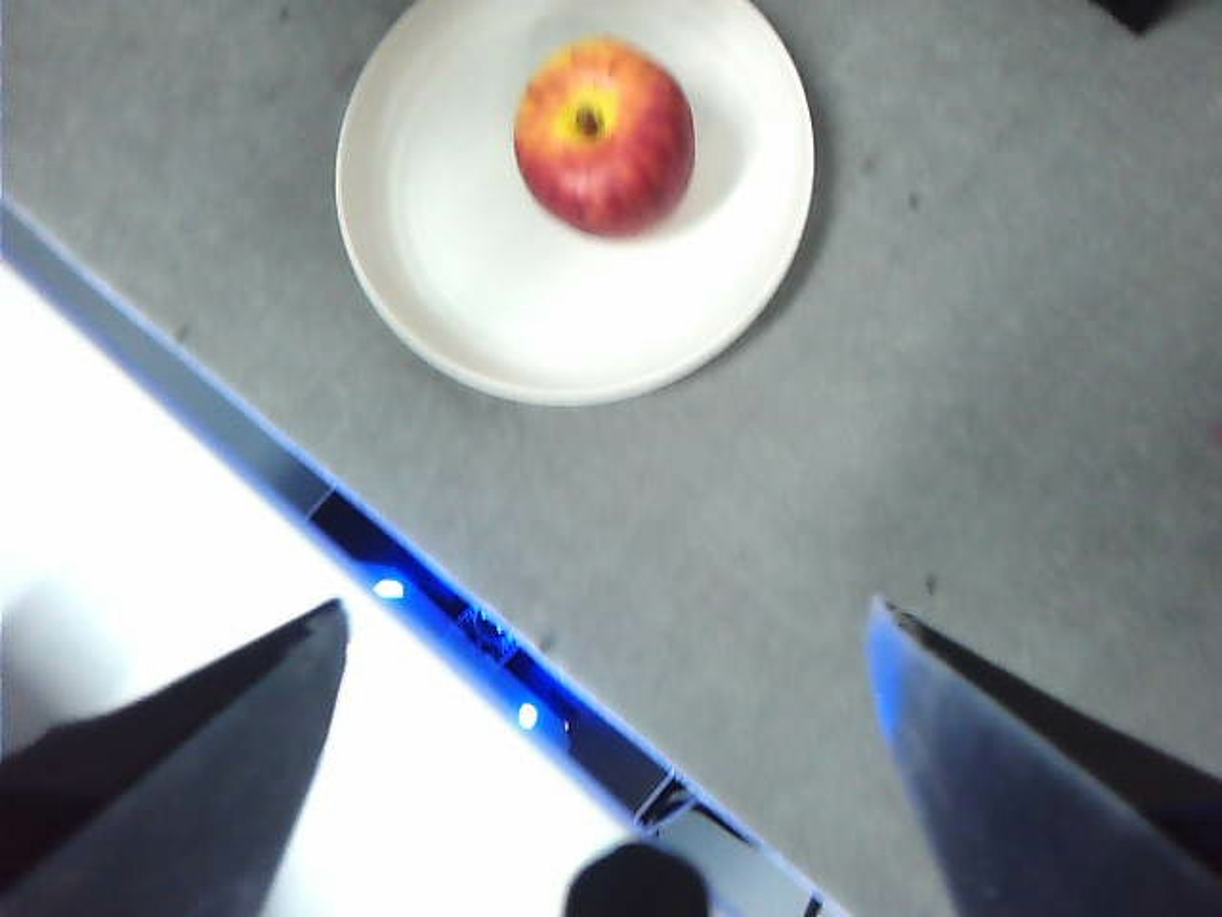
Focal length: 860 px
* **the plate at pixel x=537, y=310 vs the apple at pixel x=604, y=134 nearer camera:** the apple
